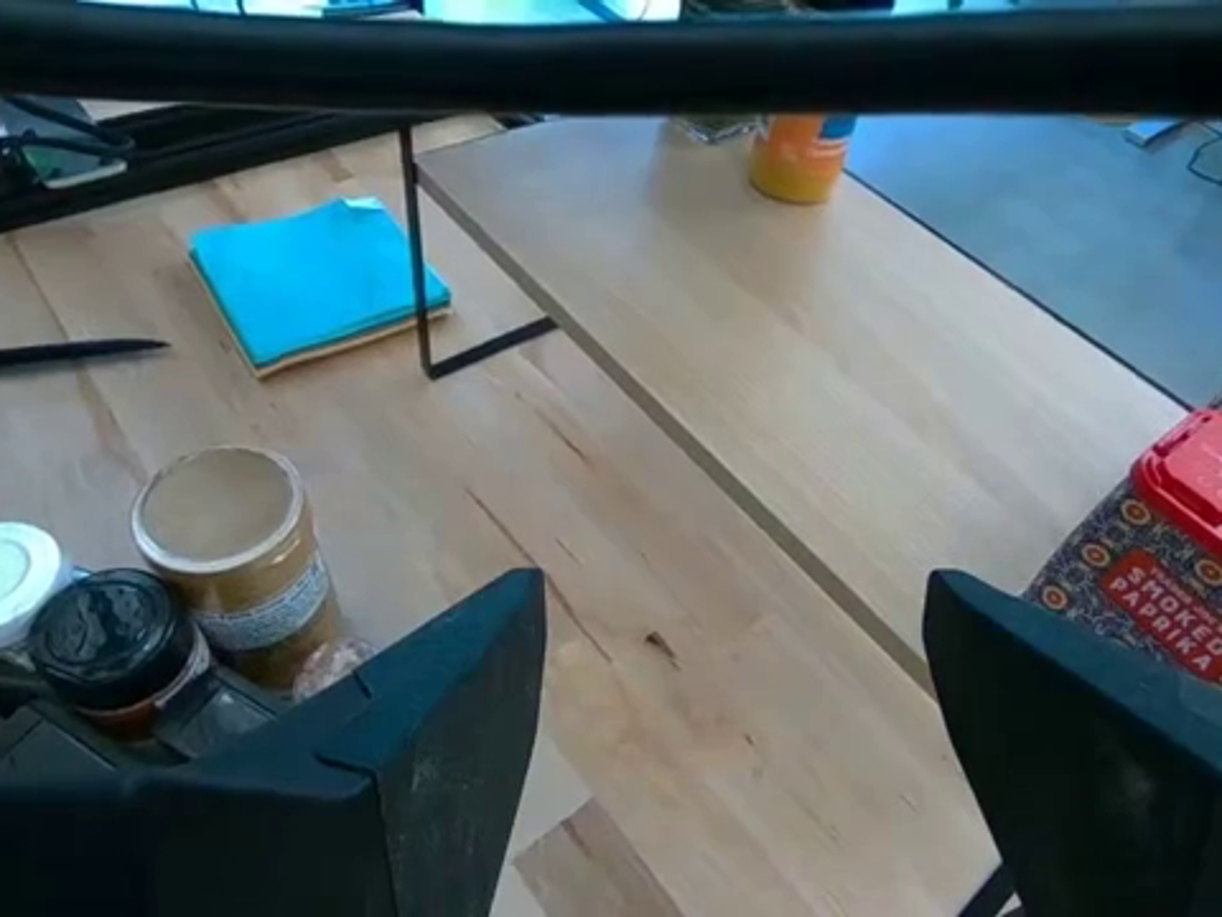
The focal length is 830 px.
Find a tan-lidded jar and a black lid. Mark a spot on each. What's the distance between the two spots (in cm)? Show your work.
Tan-lidded jar: at (225, 536), depth ≈ 29.7 cm
Black lid: at (113, 632), depth ≈ 27.2 cm
Difference in the image plane ≈ 3.9 cm
Depth difference = 29.7 - 27.2 = 2.5 cm
Straight-line distance = sqrt(difference in the image plane^2 + depth difference^2) = sqrt(3.9^2 + 2.5^2) = 4.6 cm
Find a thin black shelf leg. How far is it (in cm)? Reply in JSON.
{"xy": [520, 334], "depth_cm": 54.4}
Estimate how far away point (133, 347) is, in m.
0.485
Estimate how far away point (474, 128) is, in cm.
69.5
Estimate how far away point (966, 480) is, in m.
0.314
